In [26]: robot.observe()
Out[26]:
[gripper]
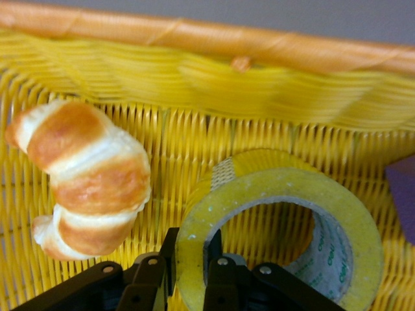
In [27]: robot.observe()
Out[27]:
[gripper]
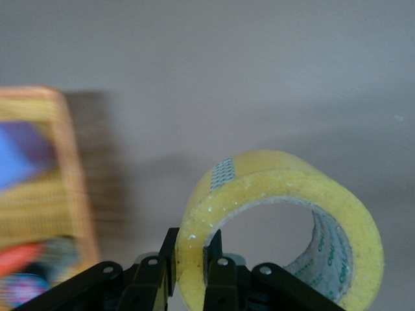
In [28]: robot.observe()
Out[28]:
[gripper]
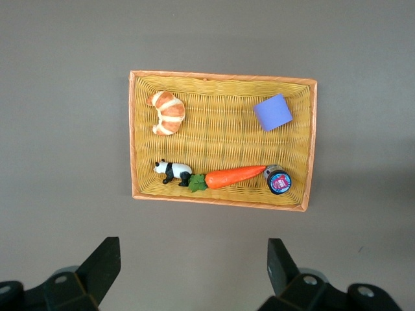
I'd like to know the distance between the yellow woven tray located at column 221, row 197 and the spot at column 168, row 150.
16.8 cm
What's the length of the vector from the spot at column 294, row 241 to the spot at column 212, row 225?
20.8 cm
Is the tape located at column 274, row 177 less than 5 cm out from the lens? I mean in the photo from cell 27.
No
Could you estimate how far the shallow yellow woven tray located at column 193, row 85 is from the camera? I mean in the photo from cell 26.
13.5 cm
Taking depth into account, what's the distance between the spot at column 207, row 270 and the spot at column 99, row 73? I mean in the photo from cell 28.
56.3 cm
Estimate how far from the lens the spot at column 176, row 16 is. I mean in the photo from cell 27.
30.9 cm
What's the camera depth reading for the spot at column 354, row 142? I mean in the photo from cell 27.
34.4 cm
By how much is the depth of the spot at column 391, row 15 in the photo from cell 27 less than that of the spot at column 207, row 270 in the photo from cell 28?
33.5 cm
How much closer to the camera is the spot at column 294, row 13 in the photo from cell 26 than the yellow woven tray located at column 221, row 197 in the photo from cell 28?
41.8 cm
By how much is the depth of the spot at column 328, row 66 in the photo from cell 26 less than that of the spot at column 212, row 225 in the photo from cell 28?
52.6 cm
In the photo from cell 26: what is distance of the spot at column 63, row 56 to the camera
12.2 cm
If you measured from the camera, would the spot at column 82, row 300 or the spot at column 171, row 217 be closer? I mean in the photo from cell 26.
The spot at column 82, row 300
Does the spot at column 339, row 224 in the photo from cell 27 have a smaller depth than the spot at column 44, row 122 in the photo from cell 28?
Yes
